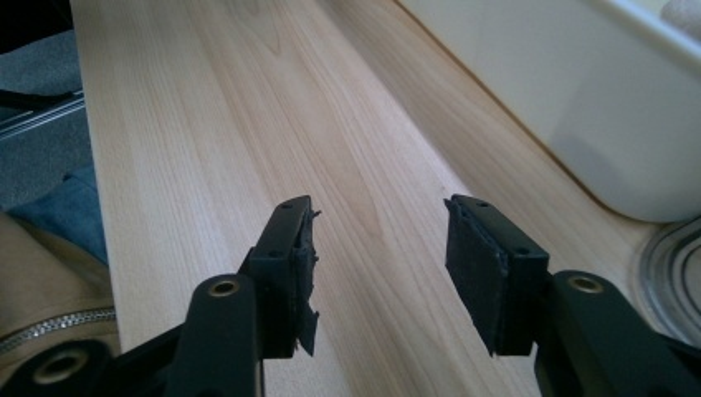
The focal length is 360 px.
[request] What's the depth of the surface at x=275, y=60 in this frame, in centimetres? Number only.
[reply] 22.8
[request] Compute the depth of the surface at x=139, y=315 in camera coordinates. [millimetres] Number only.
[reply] 159
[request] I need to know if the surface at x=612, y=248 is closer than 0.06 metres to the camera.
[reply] no
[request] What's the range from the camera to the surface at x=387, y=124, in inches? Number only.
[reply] 7.6
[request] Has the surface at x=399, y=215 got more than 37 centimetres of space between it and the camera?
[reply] no
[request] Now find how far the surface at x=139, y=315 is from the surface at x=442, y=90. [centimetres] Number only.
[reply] 18.8
